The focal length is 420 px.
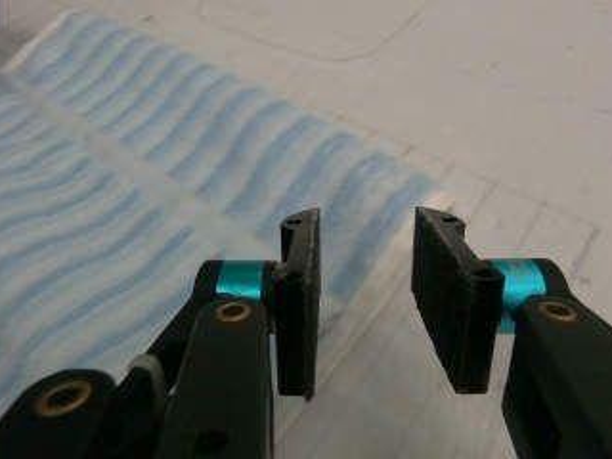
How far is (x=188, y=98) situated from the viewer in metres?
0.224

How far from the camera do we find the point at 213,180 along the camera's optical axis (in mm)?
188

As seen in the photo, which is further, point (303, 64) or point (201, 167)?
point (303, 64)

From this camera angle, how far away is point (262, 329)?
0.065m

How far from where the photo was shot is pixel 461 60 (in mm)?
210

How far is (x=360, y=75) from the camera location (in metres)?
0.215

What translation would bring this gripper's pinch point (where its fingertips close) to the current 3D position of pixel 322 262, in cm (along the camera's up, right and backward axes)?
(-0.6, -0.8, -4.4)

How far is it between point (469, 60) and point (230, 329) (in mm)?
201

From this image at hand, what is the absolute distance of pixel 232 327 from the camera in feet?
0.215

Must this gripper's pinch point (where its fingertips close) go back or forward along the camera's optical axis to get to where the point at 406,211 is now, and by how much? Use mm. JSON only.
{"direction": "forward", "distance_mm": 50}

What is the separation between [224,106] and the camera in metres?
0.216

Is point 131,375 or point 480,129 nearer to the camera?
point 131,375

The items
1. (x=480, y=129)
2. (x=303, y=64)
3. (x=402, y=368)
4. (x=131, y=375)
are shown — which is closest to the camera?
(x=131, y=375)

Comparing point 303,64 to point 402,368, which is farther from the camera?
point 303,64

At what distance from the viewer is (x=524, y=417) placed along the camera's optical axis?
66 millimetres

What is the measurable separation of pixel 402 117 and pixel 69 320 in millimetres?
162

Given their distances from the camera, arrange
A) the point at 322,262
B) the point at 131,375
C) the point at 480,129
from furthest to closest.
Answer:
the point at 480,129 → the point at 322,262 → the point at 131,375

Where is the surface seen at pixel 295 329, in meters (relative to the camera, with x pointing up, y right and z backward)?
(-0.018, -0.002, -0.075)

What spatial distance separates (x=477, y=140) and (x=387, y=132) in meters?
0.039

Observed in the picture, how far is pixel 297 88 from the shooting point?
21.7 cm

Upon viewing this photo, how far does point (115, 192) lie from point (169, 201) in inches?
1.12

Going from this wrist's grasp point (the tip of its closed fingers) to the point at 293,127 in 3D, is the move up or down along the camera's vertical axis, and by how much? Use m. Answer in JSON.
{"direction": "up", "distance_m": 0.055}

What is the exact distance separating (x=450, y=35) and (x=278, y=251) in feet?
0.522

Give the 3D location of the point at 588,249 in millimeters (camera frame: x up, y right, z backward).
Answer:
(-7, 100, -142)

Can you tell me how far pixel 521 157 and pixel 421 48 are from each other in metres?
0.089

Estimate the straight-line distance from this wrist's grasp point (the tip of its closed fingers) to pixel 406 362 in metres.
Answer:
0.044

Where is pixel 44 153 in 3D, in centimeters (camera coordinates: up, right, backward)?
(3.8, -13.3, -21.6)
